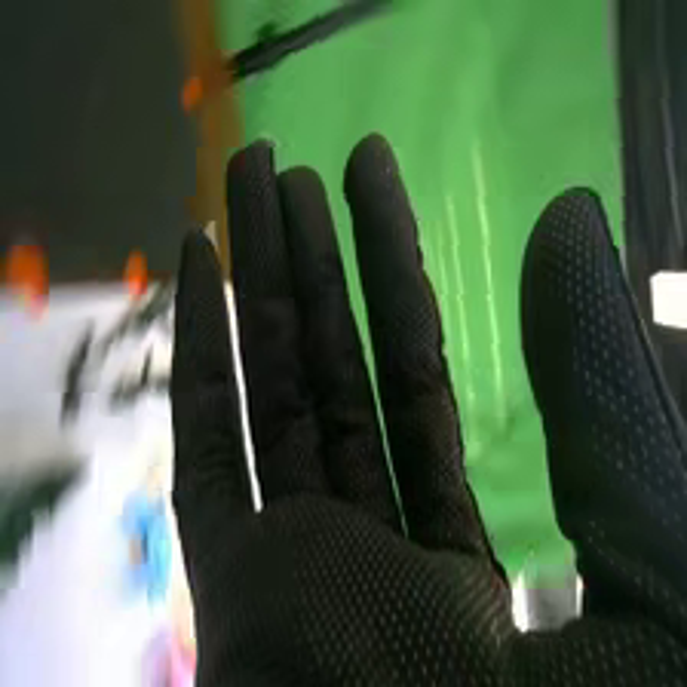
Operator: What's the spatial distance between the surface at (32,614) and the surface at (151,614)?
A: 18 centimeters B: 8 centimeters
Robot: B
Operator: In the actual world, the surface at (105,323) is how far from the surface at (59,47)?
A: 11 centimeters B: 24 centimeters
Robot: A
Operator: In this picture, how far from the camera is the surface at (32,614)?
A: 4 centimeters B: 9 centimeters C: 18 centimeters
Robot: C
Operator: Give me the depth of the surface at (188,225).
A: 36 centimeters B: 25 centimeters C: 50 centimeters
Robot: A
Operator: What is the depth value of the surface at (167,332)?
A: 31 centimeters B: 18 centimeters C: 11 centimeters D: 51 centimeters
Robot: A
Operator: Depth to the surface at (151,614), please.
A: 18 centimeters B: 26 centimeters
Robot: B
